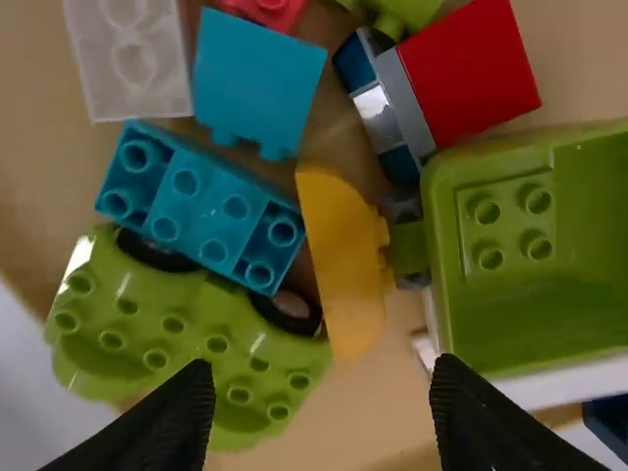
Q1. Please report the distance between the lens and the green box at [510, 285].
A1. 12 cm from the camera.

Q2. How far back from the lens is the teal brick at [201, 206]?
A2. Depth: 12 cm.

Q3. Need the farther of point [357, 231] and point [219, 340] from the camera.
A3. The farther one is point [219, 340].

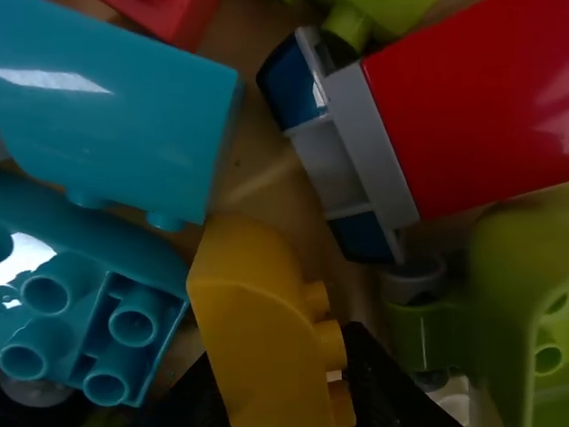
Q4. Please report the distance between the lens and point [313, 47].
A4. 6 cm from the camera.

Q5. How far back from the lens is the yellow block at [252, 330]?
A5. Depth: 6 cm.

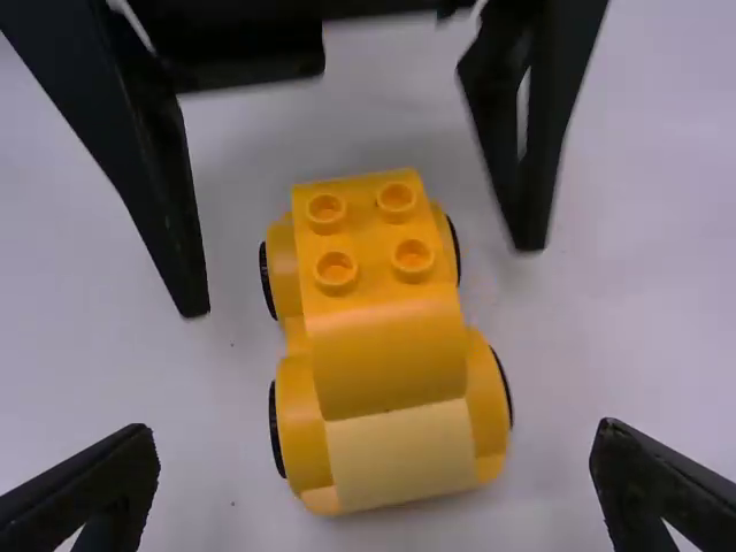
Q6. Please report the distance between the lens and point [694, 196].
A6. 18 cm from the camera.

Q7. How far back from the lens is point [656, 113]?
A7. Depth: 21 cm.

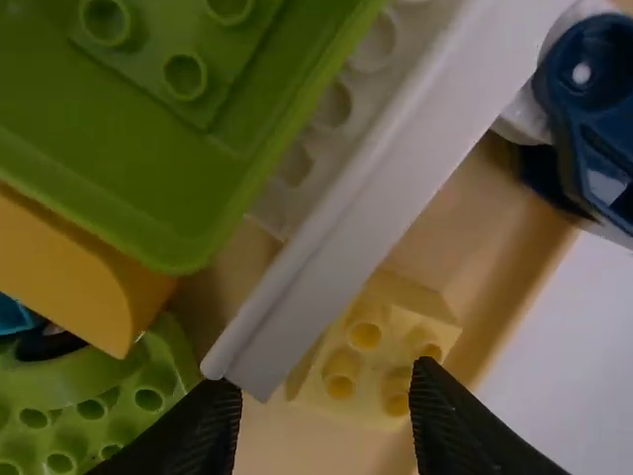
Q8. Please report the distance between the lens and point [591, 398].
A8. 13 cm from the camera.

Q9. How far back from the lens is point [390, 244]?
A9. Depth: 6 cm.

